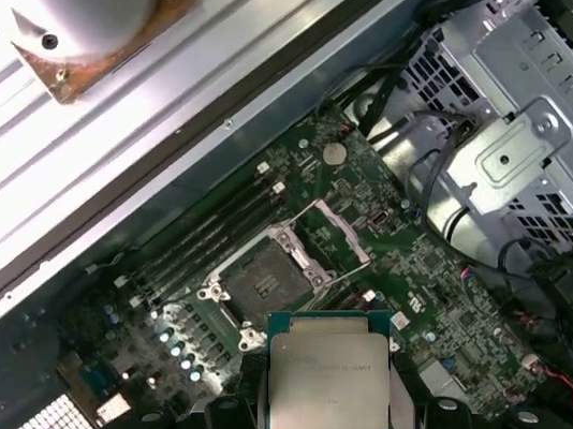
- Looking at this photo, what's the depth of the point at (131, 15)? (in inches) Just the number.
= 13.9
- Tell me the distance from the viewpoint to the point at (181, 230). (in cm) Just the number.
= 36.1
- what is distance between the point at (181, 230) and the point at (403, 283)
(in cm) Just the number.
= 19.3
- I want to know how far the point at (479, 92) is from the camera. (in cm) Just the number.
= 28.4
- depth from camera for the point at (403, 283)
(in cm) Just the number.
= 36.0
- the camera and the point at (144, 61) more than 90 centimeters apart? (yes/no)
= no
